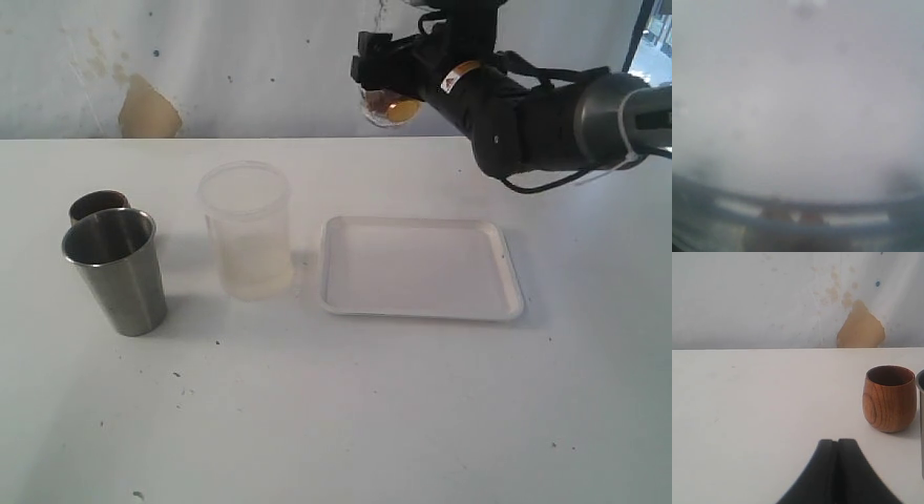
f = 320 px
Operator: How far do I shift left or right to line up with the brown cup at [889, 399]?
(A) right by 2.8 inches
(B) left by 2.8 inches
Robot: (A)
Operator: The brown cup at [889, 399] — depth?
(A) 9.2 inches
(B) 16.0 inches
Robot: (B)
